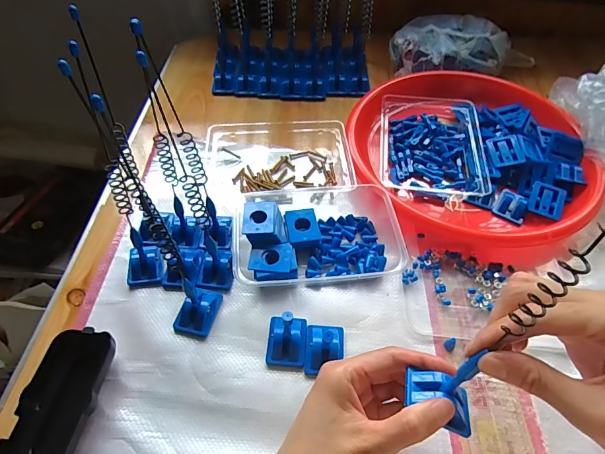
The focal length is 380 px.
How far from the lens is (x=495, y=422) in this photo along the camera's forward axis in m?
0.313

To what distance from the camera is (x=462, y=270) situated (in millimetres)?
399

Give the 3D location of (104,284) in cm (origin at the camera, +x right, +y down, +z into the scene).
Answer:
(-20.1, 5.8, 38.9)

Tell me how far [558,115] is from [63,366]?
632 mm

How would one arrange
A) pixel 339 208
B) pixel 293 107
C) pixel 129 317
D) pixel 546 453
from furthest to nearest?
pixel 293 107 → pixel 339 208 → pixel 129 317 → pixel 546 453

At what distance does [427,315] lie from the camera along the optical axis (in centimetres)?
37.2

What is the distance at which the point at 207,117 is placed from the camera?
1.851 ft

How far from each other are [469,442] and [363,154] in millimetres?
321

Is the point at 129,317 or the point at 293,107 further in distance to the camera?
the point at 293,107

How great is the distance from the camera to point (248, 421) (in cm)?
31.5

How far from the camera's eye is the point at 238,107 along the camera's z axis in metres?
0.578

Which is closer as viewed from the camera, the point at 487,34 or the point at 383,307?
the point at 383,307

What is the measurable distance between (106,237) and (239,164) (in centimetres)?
17.8

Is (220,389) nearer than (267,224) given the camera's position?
Yes

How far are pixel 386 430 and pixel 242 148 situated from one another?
1.280ft

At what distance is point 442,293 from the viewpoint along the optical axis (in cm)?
38.3

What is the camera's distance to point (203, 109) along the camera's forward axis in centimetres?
57.3

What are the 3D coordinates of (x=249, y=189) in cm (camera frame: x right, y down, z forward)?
(-6.4, -4.7, 47.1)

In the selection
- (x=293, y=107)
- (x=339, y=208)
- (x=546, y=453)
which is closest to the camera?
(x=546, y=453)

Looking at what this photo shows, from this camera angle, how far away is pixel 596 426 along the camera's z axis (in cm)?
19.0

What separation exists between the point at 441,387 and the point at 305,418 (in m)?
0.091

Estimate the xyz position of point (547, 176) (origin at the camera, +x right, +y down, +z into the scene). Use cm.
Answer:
(29.3, -6.0, 45.9)

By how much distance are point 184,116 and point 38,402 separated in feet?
1.295
